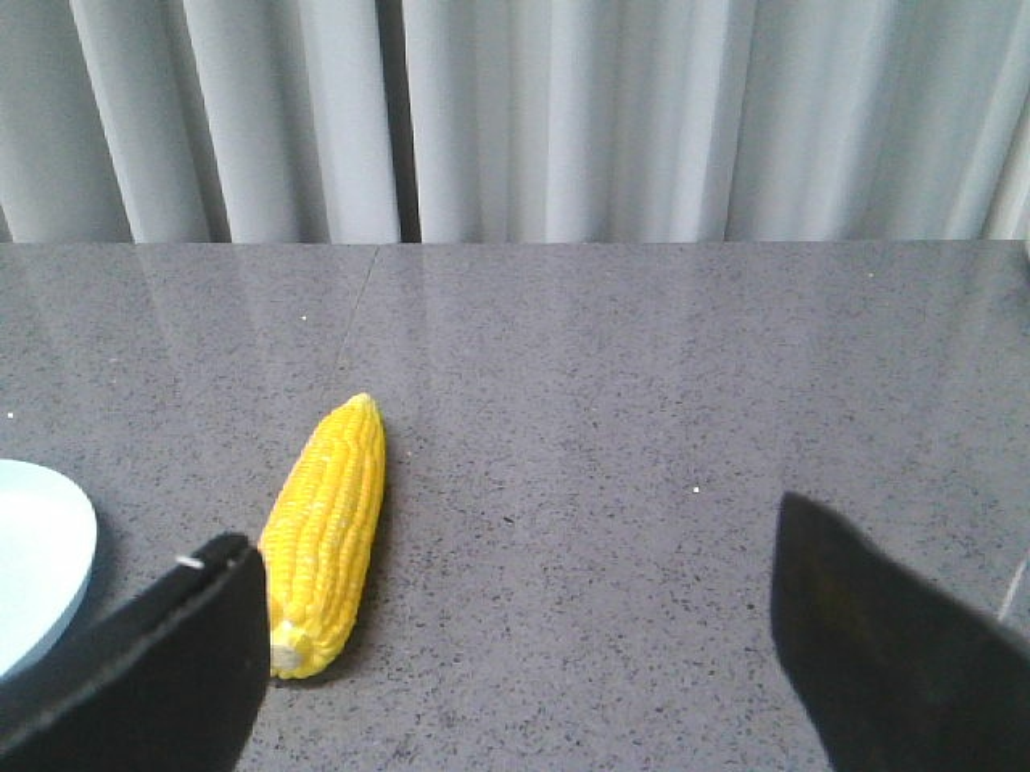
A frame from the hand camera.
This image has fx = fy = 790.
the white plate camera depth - 404 millimeters
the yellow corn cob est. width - 46 millimeters
